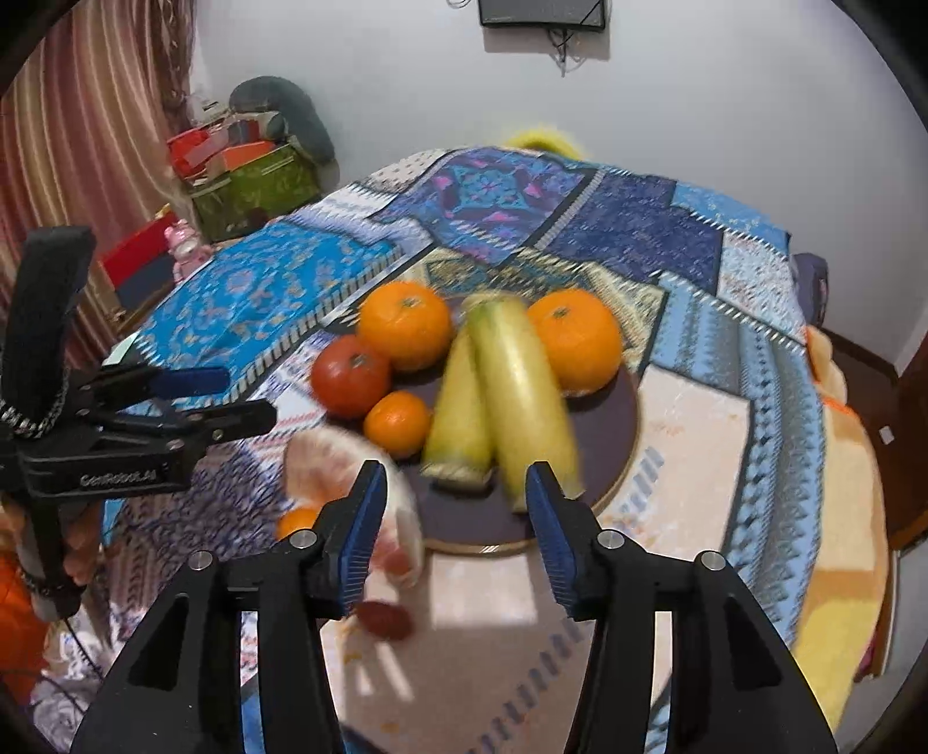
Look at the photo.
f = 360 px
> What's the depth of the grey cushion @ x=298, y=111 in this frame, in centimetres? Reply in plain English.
The z-distance from the camera to the grey cushion @ x=298, y=111 is 103.6 cm.
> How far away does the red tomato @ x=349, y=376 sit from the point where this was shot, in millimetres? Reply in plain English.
In camera coordinates, the red tomato @ x=349, y=376 has a depth of 188 mm.
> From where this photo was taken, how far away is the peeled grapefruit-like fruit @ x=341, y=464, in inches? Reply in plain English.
Seen from the camera, the peeled grapefruit-like fruit @ x=341, y=464 lies at a depth of 6.2 in.
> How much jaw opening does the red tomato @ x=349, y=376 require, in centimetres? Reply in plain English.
For the red tomato @ x=349, y=376, the width is 4.4 cm.
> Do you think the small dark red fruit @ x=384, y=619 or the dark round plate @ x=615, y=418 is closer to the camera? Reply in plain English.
When the small dark red fruit @ x=384, y=619 and the dark round plate @ x=615, y=418 are compared by distance to the camera, the closer is the small dark red fruit.
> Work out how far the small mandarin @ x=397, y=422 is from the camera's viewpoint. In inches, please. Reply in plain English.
Along the camera's viewing axis, the small mandarin @ x=397, y=422 is 7.4 in out.
